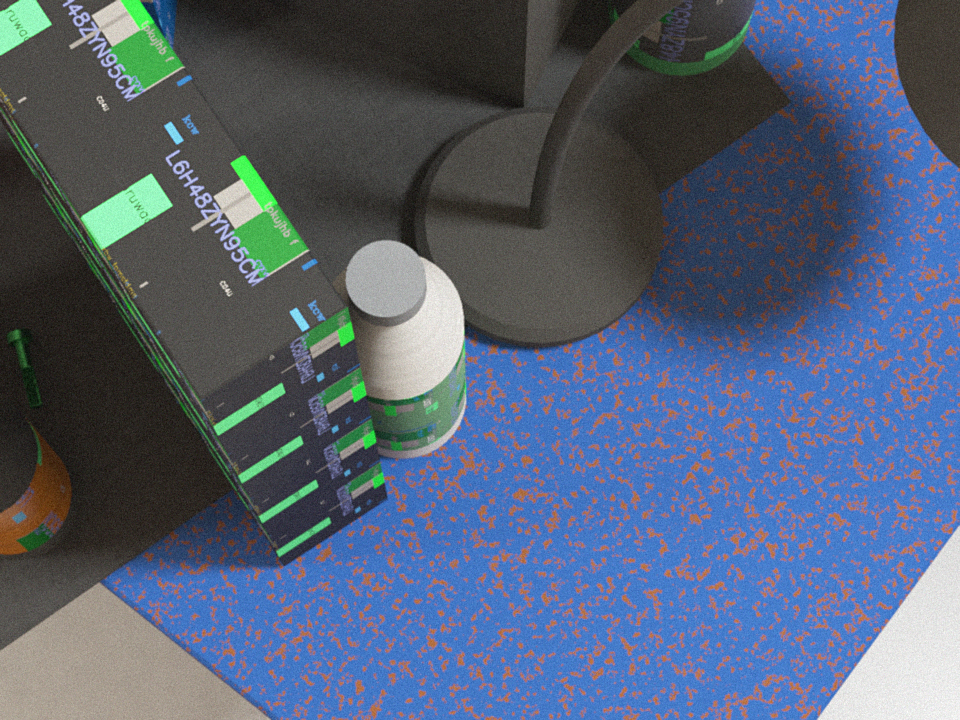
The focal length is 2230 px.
Which is farther from the spot the photo was taken from, the bottle at (406, 346) or the box at (194, 261)?
=> the bottle
2000 millimetres — is point (399, 14) closer than that to the camera? (yes/no)
=> yes
Distance of the bolt at (26, 364) from the lens?
=> 998 millimetres
Tell me how far into the scene point (686, 45) sits, measured from the camera.
=> 1009 millimetres
Is point (260, 111) less than 2000 millimetres away from where the picture was taken? (yes/no)
=> yes
quick q: point (470, 379) under 2000 millimetres from the cam? (yes/no)
=> yes
Please tell me the depth of point (689, 524) as seen from the camera.
=> 989 millimetres
Could you estimate how far point (757, 496) is from the camera?
=> 992 millimetres
